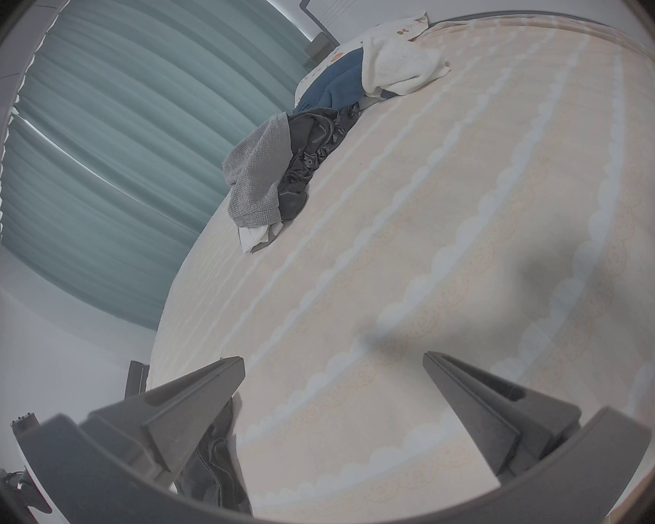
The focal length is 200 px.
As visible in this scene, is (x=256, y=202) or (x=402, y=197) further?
(x=256, y=202)

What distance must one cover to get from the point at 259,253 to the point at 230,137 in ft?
4.347

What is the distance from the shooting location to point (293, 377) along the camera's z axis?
0.555 feet

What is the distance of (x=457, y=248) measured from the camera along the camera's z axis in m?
0.122

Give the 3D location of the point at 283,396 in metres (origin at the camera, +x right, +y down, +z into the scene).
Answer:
(-0.043, 0.130, 0.167)

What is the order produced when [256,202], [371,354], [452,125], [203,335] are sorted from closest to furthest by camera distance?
[371,354], [452,125], [256,202], [203,335]

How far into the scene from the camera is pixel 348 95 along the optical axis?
11.63 inches

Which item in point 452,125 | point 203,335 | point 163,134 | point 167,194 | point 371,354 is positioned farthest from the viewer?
point 167,194

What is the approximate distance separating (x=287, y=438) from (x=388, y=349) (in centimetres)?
12.8

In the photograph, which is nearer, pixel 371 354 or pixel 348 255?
pixel 371 354

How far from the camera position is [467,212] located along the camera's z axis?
126 millimetres

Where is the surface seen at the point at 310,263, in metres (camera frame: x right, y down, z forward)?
(-0.019, 0.002, 0.225)

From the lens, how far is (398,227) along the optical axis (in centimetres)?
16.4

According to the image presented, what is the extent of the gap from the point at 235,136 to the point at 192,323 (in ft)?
4.264

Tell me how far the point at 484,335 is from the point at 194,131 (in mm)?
1675

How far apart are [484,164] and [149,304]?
2720mm

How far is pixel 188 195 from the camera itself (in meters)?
1.296

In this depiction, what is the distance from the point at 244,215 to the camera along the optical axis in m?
0.278

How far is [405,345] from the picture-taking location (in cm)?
12.0

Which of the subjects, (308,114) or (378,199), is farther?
(308,114)

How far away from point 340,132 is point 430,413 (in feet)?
1.322

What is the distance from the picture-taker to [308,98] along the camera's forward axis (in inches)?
12.47

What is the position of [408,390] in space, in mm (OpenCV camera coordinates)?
(50, 80, 104)
